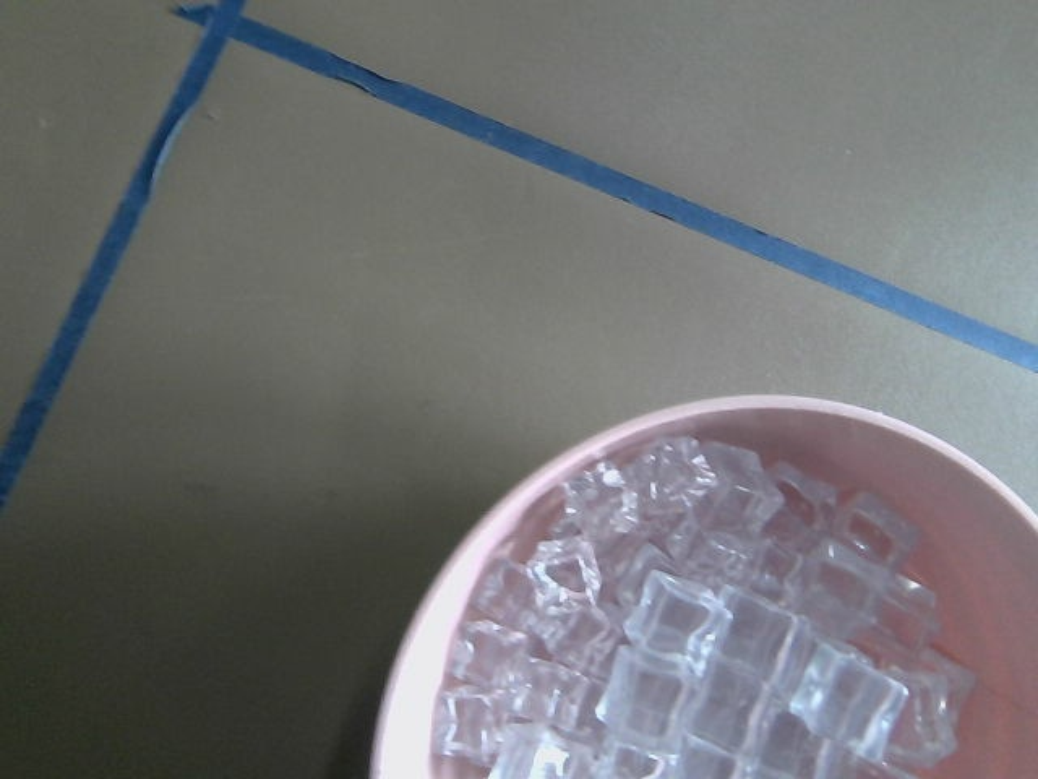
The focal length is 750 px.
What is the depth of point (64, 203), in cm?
29.1
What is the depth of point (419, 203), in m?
0.297
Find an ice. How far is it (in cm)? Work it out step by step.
Position in the image: (488, 656)
Edge pixels: (455, 643), (520, 666)
Span in pixels = √((520 - 455)² + (666 - 643)²) = 69 px
Real span ≈ 2.3 cm
Depth = focal length × real span / span in pixels = 750 × 2.3 / 69 = 25.0 cm
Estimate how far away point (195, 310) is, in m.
0.291
